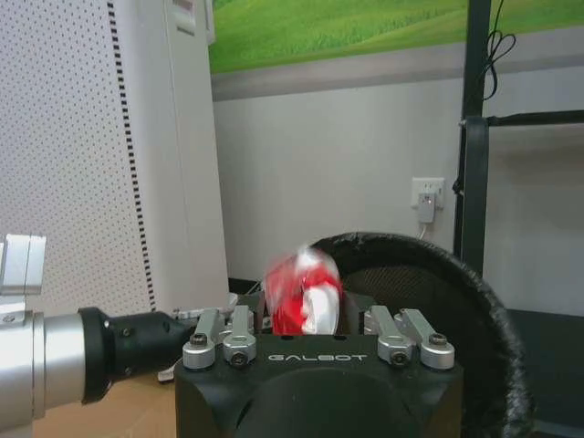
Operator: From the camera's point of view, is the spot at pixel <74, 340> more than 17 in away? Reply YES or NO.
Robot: NO
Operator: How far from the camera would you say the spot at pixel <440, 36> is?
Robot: 90 cm
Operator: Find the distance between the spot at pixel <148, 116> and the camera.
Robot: 70 cm
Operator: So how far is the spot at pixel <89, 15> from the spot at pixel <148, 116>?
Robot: 20 cm
